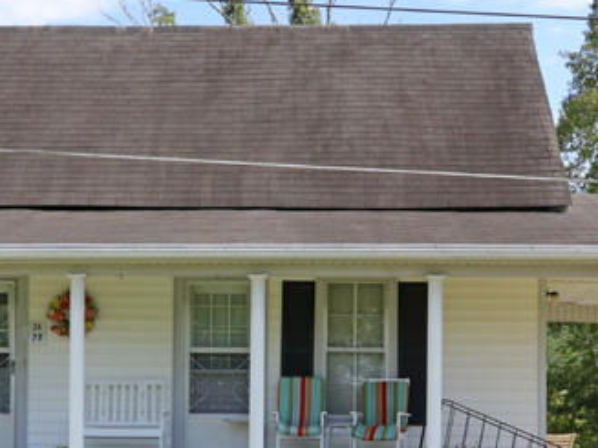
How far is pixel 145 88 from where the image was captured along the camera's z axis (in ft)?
52.4

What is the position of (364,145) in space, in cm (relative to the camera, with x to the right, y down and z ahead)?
(77, -93, 1500)

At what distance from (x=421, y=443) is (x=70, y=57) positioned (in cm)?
711

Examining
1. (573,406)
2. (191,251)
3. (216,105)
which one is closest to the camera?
(191,251)

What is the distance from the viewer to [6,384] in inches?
524

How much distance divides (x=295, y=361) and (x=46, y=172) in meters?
3.76

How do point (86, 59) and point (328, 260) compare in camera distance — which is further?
point (86, 59)

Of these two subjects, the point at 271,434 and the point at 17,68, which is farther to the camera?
the point at 17,68

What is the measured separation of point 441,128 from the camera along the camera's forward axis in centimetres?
1530

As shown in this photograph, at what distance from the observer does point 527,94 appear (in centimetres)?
1591

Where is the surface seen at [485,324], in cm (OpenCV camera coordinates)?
(202, 109, 1364)

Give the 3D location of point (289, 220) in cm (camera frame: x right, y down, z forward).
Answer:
(-10, -4, 1331)

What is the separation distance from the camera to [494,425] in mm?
13018

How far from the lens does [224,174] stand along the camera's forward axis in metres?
14.6

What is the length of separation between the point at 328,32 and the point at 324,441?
20.5 feet

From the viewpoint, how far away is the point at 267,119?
1542cm

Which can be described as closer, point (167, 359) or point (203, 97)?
point (167, 359)

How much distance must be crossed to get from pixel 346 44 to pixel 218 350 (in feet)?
17.2

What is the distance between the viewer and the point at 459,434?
13.5 m

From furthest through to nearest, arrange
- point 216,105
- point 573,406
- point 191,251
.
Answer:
point 573,406, point 216,105, point 191,251

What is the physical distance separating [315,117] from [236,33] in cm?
234

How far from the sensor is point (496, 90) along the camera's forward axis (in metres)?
16.0

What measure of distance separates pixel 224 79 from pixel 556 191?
179 inches
